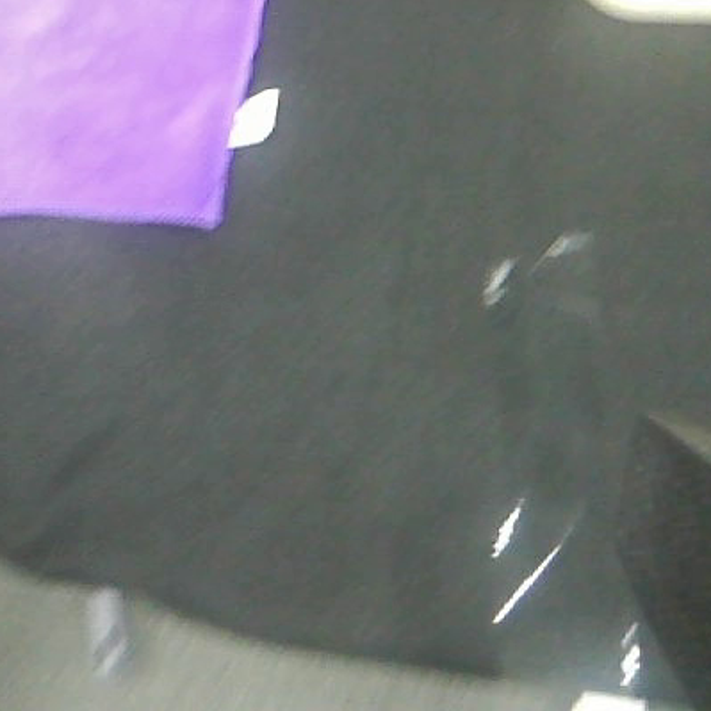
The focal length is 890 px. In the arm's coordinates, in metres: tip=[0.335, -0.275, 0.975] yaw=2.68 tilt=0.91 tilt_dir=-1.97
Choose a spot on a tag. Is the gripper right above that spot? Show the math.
Tag: pixel (255, 118)
Going straight down, the gripper lands at: (309, 675)
Error right in the picture ≈ -0.021 m
Error up in the picture ≈ 0.252 m
Picture right, in the arm's axes = (cos(yaw), sin(yaw)) = (cos(2.68), sin(2.68)) = (-0.895, 0.445)
Picture up, in the arm's axes = (-sin(yaw), cos(yaw)) = (-0.445, -0.895)
Move = error right × picture right + error up × picture up = -0.021 × (-0.895, 0.445) + 0.252 × (-0.445, -0.895) = (-0.093, -0.235) m
New position = tip + move = (0.335, -0.275) + (-0.093, -0.235) = (0.242, -0.510) m
Distance to move = √((-0.093)² + (-0.235)²) = 0.253 m
Lined up (within 0.02 m)? 0.253 ≥ 0.02, so no
